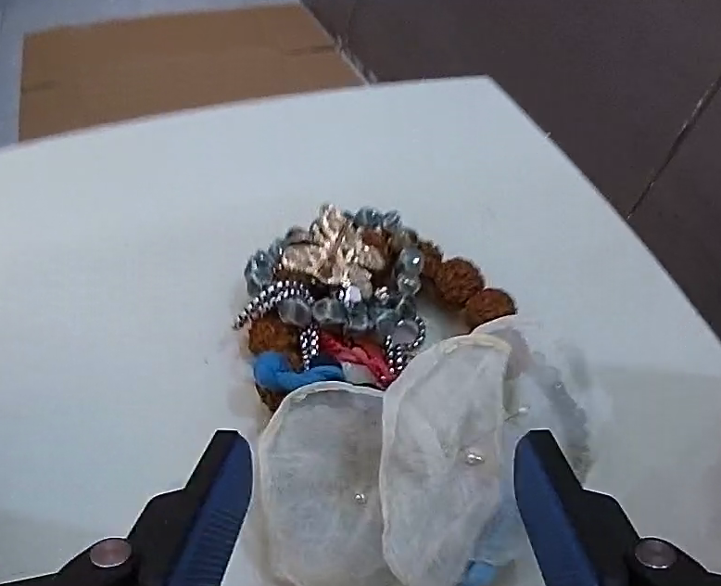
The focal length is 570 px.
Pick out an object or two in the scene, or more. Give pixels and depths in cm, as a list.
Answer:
- white table (23, 299): 17.8 cm

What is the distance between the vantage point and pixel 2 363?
16.2cm

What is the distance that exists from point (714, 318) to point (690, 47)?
309mm

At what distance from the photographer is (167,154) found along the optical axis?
23.6 centimetres

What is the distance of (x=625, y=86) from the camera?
605 millimetres

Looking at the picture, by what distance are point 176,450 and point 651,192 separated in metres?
0.630

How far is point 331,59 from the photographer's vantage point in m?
1.141

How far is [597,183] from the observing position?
0.685 metres

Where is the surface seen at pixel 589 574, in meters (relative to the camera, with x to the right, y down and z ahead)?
(0.033, 0.041, 0.071)

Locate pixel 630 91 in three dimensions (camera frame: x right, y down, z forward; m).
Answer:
(0.322, -0.242, 0.599)

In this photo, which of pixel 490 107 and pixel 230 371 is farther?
pixel 490 107

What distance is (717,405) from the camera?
0.689 feet

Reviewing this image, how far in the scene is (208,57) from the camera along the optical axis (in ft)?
3.510

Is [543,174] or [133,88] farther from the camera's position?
[133,88]

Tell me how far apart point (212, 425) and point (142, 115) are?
895 mm

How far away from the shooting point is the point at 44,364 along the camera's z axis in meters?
0.166

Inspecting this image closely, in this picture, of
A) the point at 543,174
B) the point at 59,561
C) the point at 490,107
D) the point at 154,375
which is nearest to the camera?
the point at 59,561

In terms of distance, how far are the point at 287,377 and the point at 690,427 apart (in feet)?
0.539
